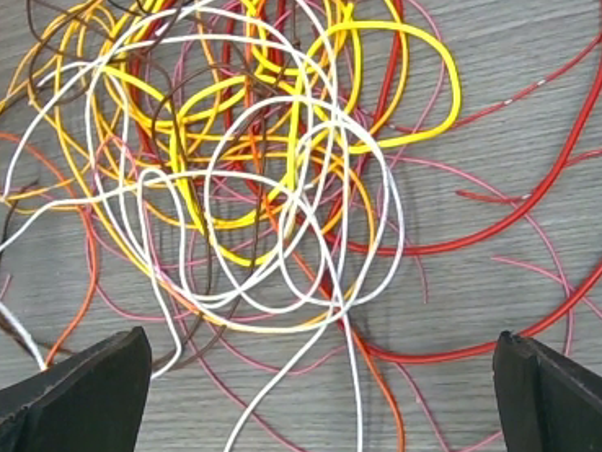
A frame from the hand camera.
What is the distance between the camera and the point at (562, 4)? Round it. 26 cm
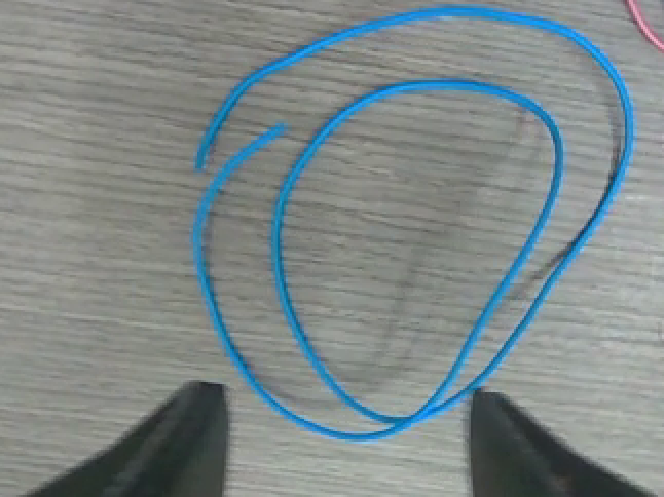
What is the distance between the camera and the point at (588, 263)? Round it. 21 cm
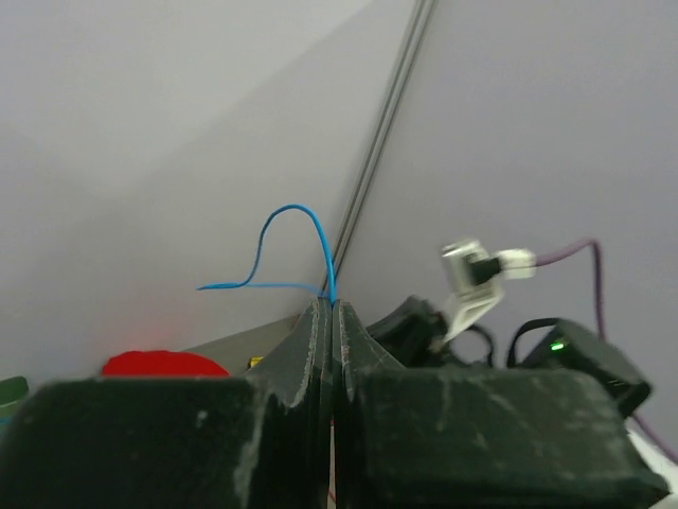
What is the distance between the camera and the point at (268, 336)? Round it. 105 cm
